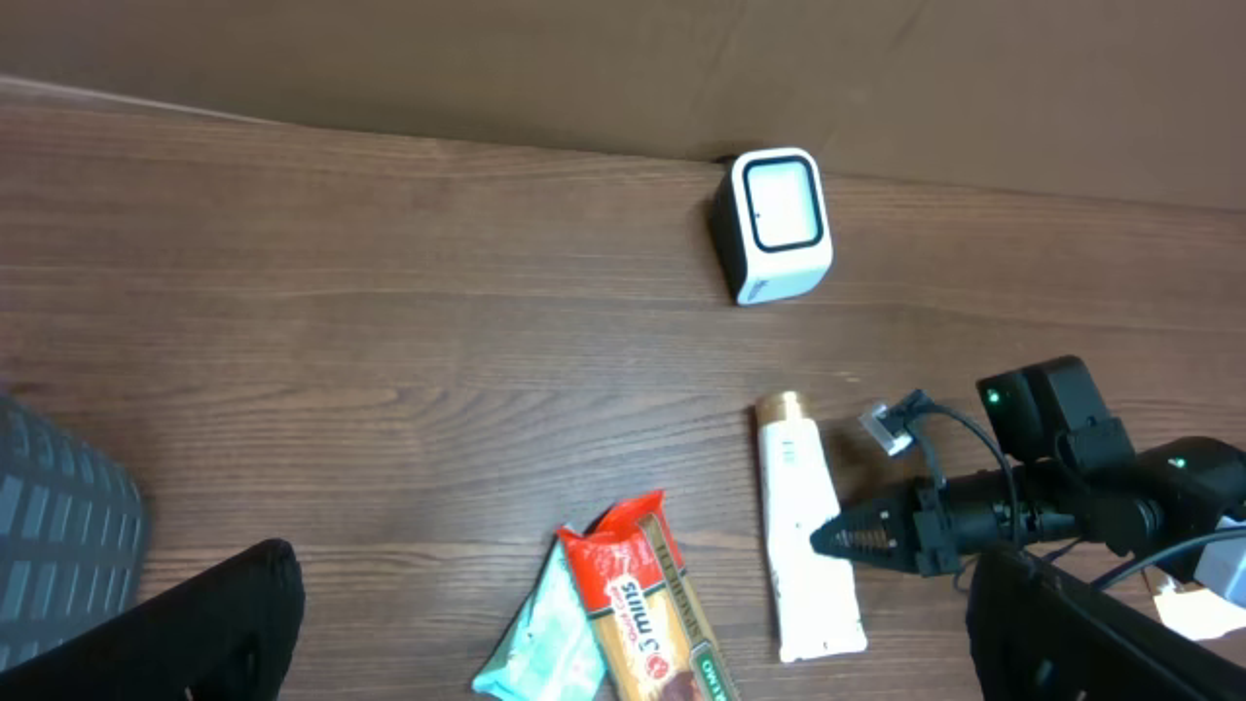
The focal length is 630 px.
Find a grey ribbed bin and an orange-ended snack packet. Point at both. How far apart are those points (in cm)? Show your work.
Grey ribbed bin: pixel (71, 505), depth ≈ 34.2 cm
Orange-ended snack packet: pixel (651, 626), depth ≈ 47.3 cm
Gap in the image plane ≈ 34.4 cm
Depth gap = 47.3 − 34.2 = 13.1 cm
Distance = √(gap in the image plane² + depth gap²) = √(34.4² + 13.1²) = 36.8 cm
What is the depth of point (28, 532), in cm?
30.1
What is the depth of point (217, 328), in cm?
51.0
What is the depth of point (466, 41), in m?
0.523
